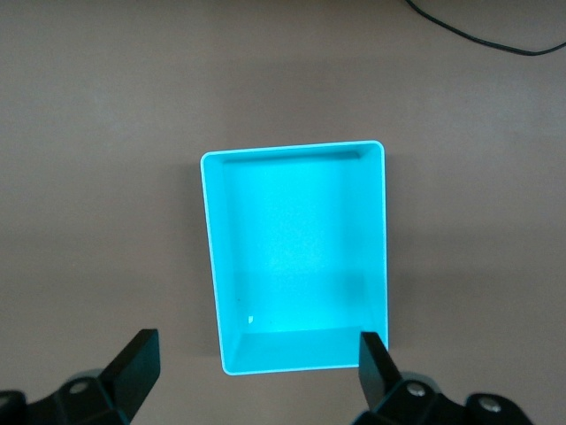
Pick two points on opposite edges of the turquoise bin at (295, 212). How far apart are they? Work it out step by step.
True span: about 24.2 cm
Edges: (212, 263), (385, 251)
Apparent span = sqrt((385 - 212)^2 + (263 - 251)^2) = 173 px
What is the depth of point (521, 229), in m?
0.565
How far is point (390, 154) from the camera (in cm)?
54.8
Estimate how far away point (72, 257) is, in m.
0.573
